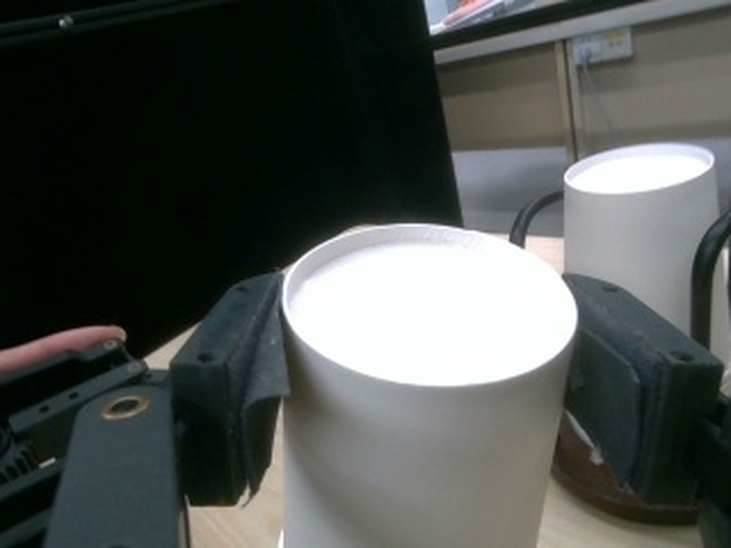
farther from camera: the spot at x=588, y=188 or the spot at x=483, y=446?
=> spot at x=588, y=188
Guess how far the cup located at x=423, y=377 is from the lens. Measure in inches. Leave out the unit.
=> 2.8
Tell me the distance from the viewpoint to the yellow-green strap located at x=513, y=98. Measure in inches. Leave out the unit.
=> Yellow-green strap not found.
